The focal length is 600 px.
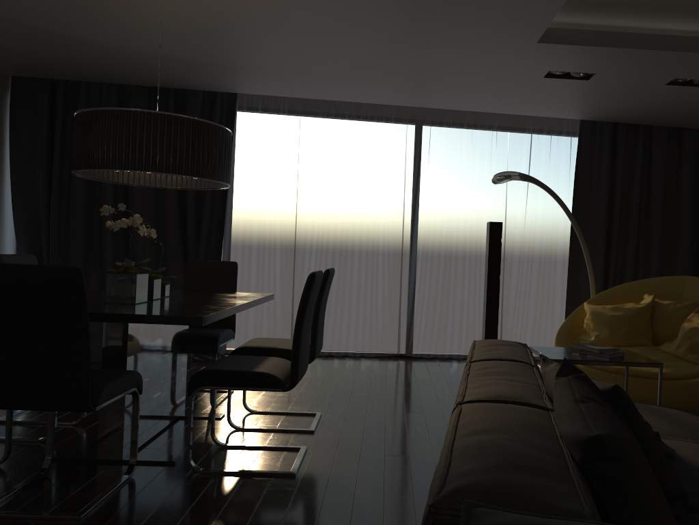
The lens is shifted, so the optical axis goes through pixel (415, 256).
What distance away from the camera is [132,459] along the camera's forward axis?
109 inches

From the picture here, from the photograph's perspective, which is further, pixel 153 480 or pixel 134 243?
pixel 134 243

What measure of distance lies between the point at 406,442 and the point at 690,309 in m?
2.45

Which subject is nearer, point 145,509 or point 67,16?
point 145,509

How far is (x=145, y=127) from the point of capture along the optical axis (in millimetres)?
2958

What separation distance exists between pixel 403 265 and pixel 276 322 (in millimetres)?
1410

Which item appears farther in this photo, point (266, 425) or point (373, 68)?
point (373, 68)

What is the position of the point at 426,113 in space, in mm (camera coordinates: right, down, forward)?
(114, -1491, 6282)

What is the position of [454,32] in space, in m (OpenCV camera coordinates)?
(0.25, -1.43, 3.84)

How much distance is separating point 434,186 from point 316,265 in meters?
1.48

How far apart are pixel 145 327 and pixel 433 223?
12.0 feet

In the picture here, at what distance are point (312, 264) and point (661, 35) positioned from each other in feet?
12.3

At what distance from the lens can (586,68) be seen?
14.5ft

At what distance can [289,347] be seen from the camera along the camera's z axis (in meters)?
3.57

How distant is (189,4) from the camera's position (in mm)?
3584

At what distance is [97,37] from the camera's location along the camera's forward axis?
13.9ft

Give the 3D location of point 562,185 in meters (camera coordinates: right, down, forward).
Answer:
(1.59, -0.77, 6.49)

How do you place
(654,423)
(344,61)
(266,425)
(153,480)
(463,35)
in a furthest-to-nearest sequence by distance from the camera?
1. (344,61)
2. (463,35)
3. (266,425)
4. (153,480)
5. (654,423)

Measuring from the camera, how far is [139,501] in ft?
8.12

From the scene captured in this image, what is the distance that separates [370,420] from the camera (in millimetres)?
3857

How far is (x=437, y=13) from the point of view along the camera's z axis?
140 inches

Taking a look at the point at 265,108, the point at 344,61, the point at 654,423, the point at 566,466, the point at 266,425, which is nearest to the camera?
the point at 566,466

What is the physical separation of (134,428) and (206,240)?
10.7ft
